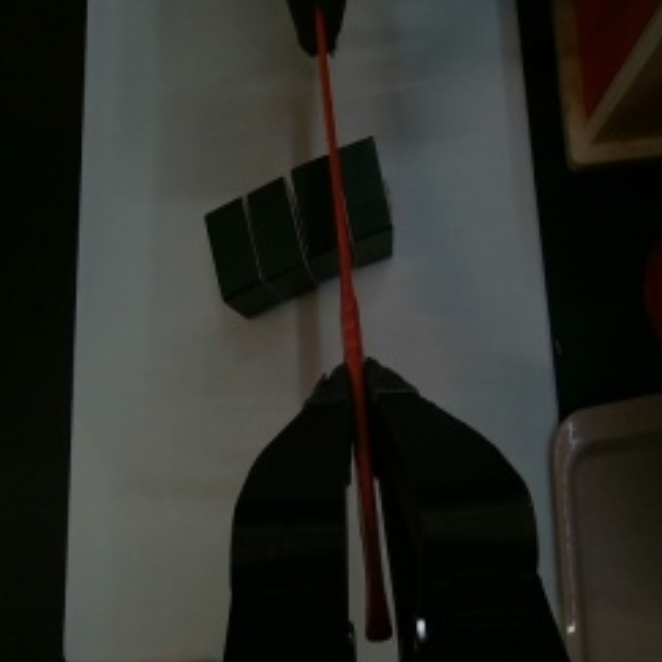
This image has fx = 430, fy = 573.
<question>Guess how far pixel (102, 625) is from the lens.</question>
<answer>About 0.236 metres</answer>
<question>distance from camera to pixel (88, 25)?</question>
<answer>About 0.290 metres</answer>
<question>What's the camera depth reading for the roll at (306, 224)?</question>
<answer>About 0.204 metres</answer>
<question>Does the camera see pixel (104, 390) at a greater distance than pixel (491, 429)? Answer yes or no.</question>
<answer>Yes</answer>
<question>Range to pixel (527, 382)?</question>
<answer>About 0.220 metres</answer>
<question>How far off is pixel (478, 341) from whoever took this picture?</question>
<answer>About 0.226 metres</answer>
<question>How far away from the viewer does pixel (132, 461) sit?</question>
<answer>About 0.246 metres</answer>
